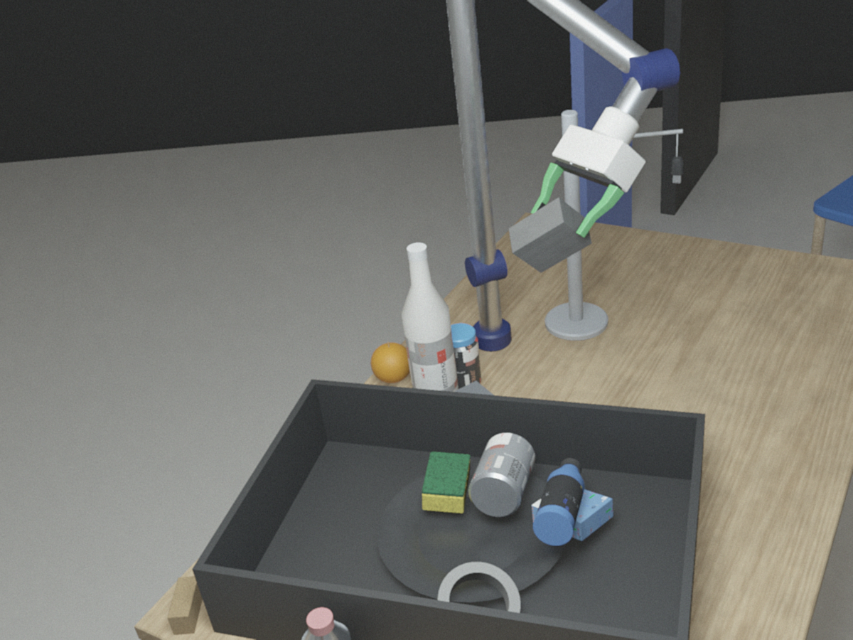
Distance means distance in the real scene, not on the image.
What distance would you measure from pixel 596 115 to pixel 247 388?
1.340 metres

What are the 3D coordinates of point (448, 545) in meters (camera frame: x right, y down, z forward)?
(0.030, 0.315, 1.339)

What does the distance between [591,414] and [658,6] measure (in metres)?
3.213

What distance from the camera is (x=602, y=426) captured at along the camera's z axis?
54.70 inches

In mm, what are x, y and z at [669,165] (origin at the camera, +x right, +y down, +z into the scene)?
(861, -548, 3396)

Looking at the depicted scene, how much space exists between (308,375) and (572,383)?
1416 mm

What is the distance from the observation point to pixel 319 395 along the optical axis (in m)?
1.515

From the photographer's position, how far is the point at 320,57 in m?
4.338

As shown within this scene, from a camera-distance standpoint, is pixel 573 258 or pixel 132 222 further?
pixel 132 222

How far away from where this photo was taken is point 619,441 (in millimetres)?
1396

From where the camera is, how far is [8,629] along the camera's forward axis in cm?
219.1

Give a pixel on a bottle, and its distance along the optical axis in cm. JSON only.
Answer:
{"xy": [560, 504], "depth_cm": 122.1}

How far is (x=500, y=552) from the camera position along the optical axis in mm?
1316

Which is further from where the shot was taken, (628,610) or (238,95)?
(238,95)

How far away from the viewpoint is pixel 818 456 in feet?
4.640

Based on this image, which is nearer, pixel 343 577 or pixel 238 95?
pixel 343 577

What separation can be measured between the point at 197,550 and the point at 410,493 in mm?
1107

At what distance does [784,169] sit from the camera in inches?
145.90

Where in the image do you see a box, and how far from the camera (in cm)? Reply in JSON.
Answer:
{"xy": [185, 606], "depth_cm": 126.1}
